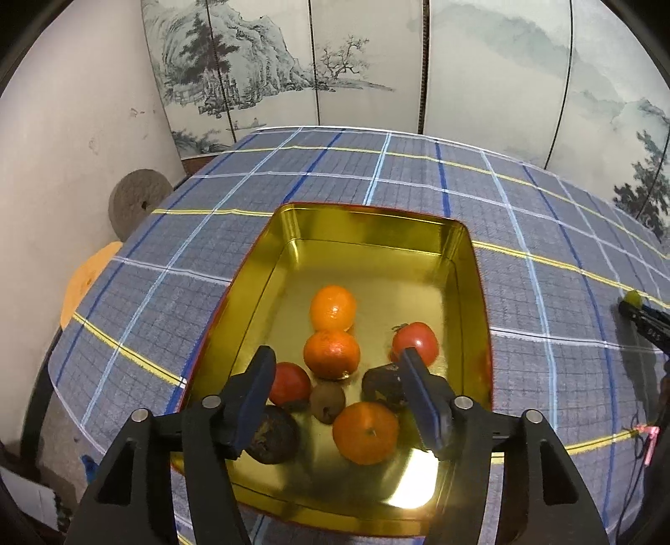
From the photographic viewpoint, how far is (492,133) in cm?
64.2

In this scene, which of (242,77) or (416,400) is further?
(242,77)

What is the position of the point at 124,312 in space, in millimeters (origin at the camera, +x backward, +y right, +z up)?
(-223, -244, -34)

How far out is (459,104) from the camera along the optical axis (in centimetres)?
61.3

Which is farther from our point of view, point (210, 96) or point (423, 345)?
point (210, 96)

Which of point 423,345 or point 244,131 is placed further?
point 244,131

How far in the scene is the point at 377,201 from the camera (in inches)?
12.36

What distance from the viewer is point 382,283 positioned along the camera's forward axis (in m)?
0.229

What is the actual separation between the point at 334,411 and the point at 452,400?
0.300 feet

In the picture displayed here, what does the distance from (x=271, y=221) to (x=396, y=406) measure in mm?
178

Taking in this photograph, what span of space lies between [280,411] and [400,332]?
95 millimetres

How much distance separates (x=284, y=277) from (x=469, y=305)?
0.165 m

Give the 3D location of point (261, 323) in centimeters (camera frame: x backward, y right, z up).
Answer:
(-20.8, -6.2, -3.4)

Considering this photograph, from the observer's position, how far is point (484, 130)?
0.649 m

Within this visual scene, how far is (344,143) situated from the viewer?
0.447 m

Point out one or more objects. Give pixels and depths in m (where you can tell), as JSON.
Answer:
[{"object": "round stone disc", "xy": [138, 201], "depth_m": 1.103}, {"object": "red tomato", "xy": [417, 344]}, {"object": "green tomato", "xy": [632, 299]}, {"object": "gold tin", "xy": [373, 227], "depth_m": 0.238}]

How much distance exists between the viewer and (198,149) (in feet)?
4.139

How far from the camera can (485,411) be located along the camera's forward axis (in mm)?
66
